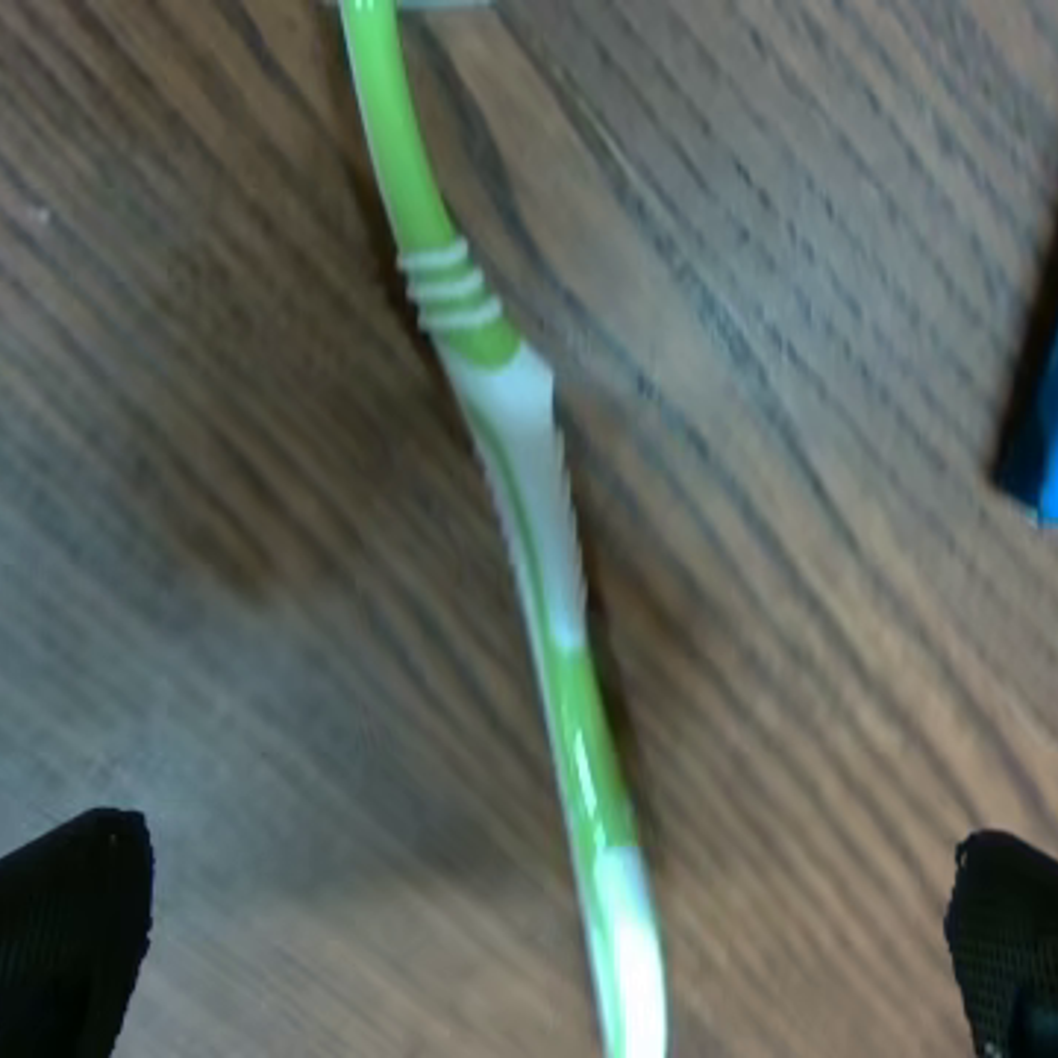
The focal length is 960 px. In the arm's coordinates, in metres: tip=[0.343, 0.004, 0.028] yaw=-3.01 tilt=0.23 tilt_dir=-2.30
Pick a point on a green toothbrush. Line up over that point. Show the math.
Green toothbrush: pixel (501, 380)
Spot straight below the gripper: (491, 693)
Offset right in the image ≈ 0.001 m
Offset up in the image ≈ 0.043 m
Image right, in the arm's axes = (cos(yaw), sin(yaw)) = (cos(-3.01), sin(-3.01)) = (-0.991, -0.131)
Image up, in the arm's axes = (-sin(yaw), cos(yaw)) = (0.131, -0.991)
Move = offset right * image right + offset up * image up = 0.001 * (-0.991, -0.131) + 0.043 * (0.131, -0.991) = (0.005, -0.043) m
Goal = tip + move = (0.343, 0.004) + (0.005, -0.043) = (0.348, -0.039) m
Length of the move = sqrt(0.005^2 + (-0.043)^2) = 0.043 m
Lined up before the move (within 0.02 m)? 0.043 >= 0.02, so no
